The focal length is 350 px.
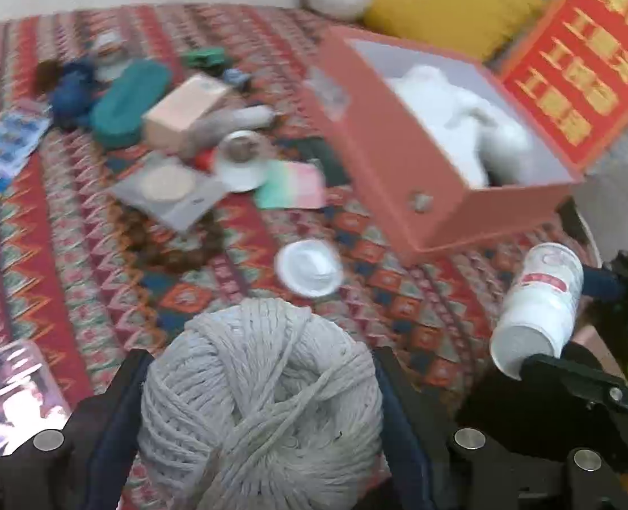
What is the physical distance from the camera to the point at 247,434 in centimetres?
8.1

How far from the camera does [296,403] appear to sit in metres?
0.09

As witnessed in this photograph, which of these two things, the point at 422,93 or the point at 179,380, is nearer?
the point at 179,380

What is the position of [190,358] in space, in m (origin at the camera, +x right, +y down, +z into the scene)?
(-0.033, 0.029, 0.091)

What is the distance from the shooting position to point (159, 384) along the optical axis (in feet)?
0.28

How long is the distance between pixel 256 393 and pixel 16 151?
390mm

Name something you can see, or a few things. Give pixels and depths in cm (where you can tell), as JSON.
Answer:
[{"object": "bottle", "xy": [542, 308]}, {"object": "yellow pillow", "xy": [448, 1]}, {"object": "open salmon-pink box", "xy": [380, 155]}, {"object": "pastel packet", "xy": [292, 192]}, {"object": "phone", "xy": [8, 396], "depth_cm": 17.7}, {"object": "white plush toy", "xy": [465, 115]}]

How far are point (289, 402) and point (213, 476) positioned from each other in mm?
28

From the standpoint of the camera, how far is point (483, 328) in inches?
15.03

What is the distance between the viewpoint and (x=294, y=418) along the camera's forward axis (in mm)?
84

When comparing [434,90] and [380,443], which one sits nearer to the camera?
[380,443]

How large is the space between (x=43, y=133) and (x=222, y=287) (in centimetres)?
28.1

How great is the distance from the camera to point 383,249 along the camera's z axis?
390mm

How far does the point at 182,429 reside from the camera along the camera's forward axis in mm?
81

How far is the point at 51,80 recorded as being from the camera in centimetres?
34.4

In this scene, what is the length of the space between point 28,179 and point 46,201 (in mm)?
41

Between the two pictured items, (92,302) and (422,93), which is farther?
(422,93)

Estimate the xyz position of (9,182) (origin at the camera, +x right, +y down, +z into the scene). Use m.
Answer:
(-0.301, -0.069, 0.261)
